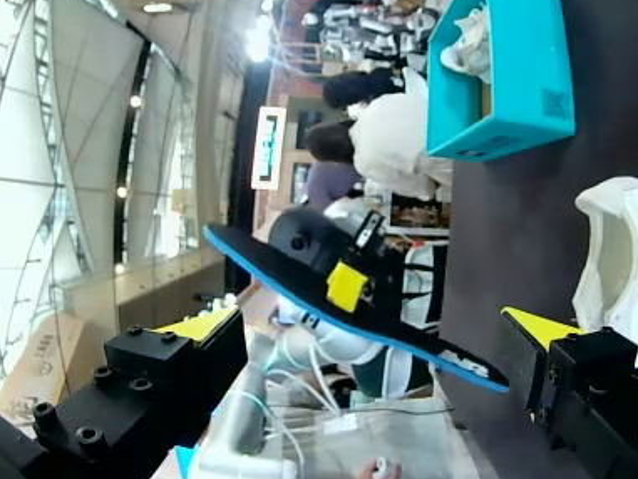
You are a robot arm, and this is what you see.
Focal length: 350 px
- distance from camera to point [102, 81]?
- Looks like 475.3 centimeters.
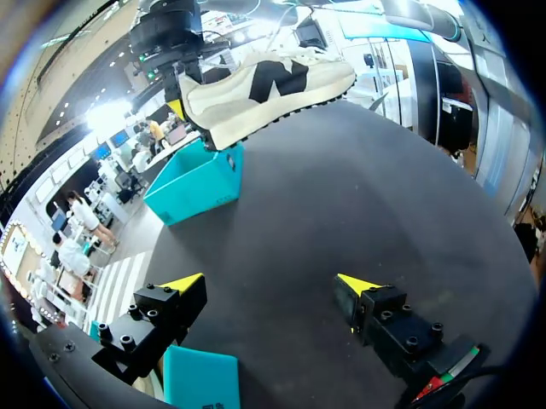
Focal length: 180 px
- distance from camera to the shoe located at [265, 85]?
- Looks like 18.5 centimeters.
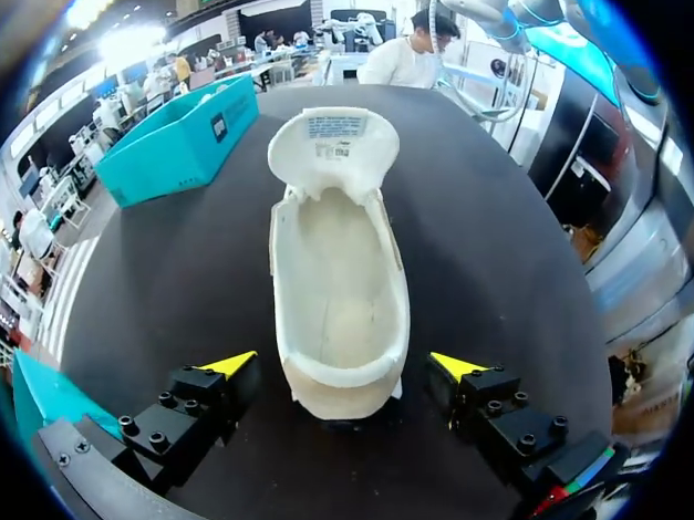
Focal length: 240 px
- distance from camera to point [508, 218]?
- Looks like 30.1 centimeters.
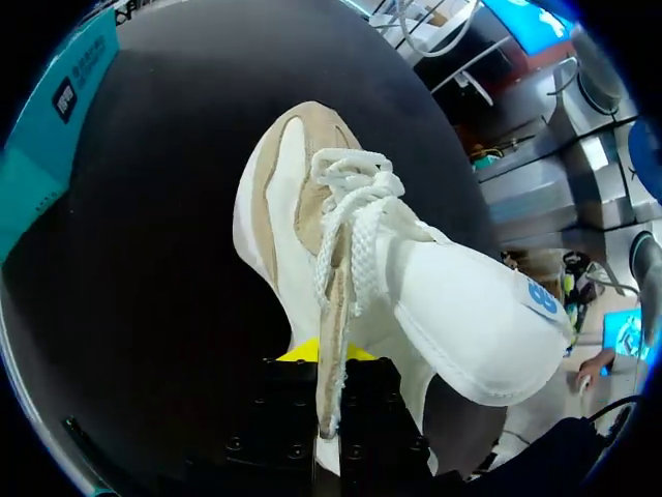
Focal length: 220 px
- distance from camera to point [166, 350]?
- Looks like 14.1 centimeters.
